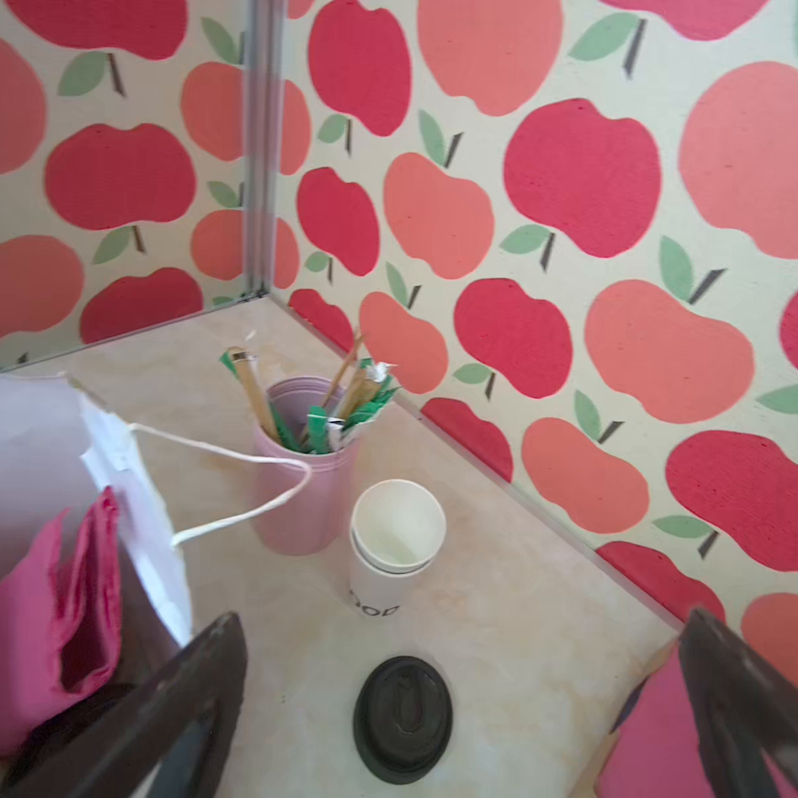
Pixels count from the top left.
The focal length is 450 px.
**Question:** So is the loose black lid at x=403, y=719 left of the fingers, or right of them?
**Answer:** left

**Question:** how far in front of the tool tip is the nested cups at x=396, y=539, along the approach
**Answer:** 0.269 metres

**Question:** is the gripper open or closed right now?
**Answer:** The gripper is open.

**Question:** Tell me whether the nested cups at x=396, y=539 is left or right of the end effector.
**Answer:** left

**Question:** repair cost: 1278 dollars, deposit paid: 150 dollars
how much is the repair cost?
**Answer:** The repair cost is 1278 dollars.

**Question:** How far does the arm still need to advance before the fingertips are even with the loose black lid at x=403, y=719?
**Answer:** 0.163 metres

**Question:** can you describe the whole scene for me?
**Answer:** A gripper is held over a light marbled surface with stacked white paper cups, a dark lid and a pink cup full of stirrers or sticks in paper wrappers. A white bag with something pink inside sits on the left, and another pink item is at the lower right. The walls behind are covered in big red and orange apples with green leaves.

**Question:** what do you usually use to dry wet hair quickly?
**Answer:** a hair dryer

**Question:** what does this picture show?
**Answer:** It shows a pale tabletop in a corner with paper cups, a black lid, a pink cup of wrapped sticks and a white paper bag, against apple-patterned walls.

